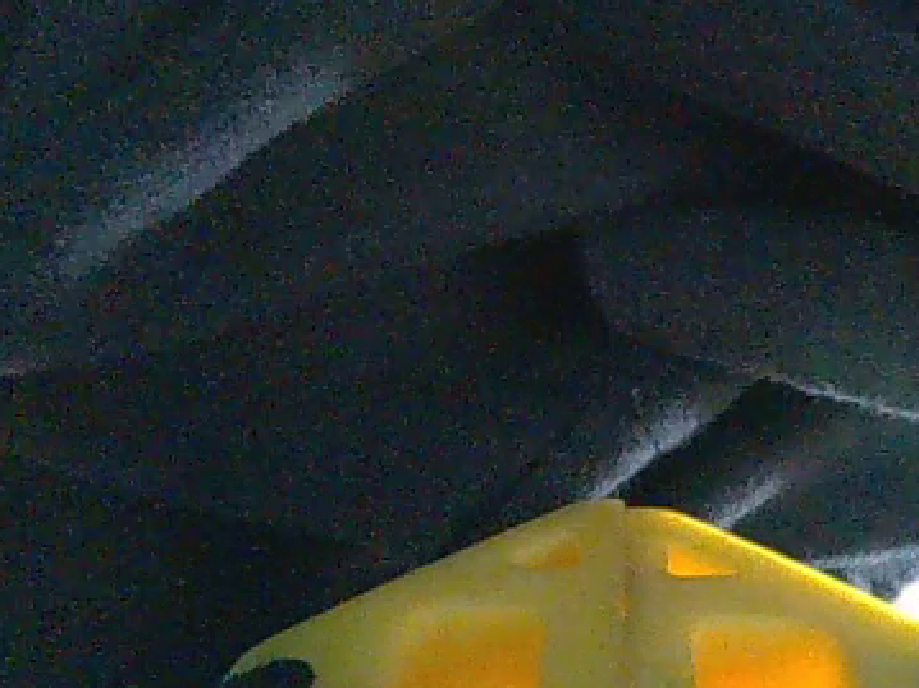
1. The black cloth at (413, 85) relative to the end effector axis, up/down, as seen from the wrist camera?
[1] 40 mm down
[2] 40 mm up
2
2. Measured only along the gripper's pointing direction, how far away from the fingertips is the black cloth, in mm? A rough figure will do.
21 mm
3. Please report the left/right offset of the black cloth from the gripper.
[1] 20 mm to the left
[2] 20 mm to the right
1
